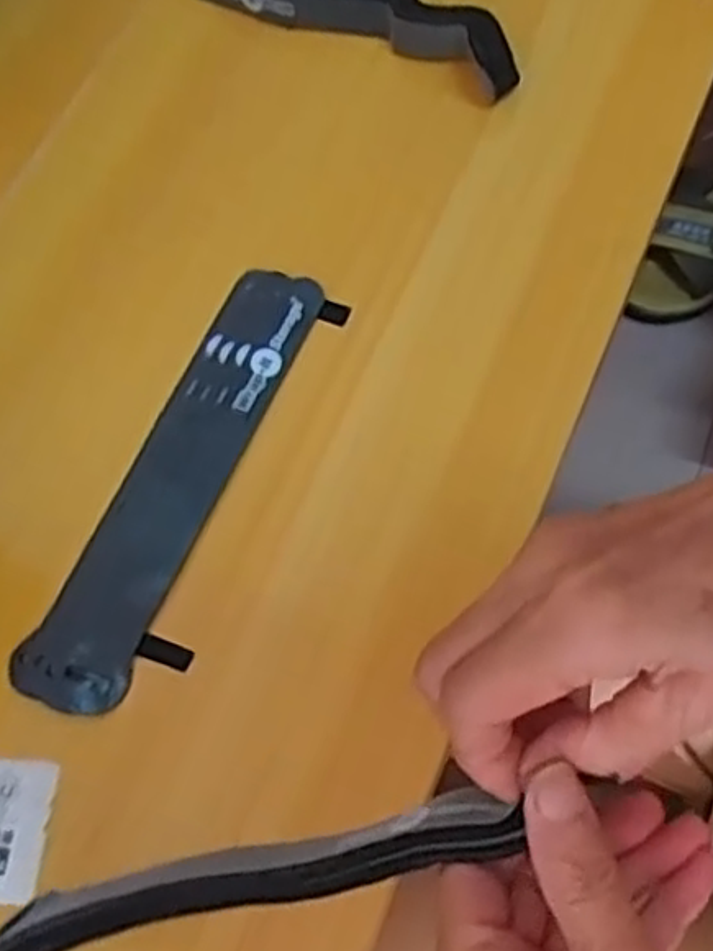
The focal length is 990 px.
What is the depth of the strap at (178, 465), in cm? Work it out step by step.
Edges: (319, 284), (59, 713)
True size: about 20.9 cm
Apparent size = sqrt((319 - 59)^2 + (713 - 284)^2) = 502 px
Distance = focal length * true size / apparent size = 990 * 20.9 / 502 = 41.2 cm
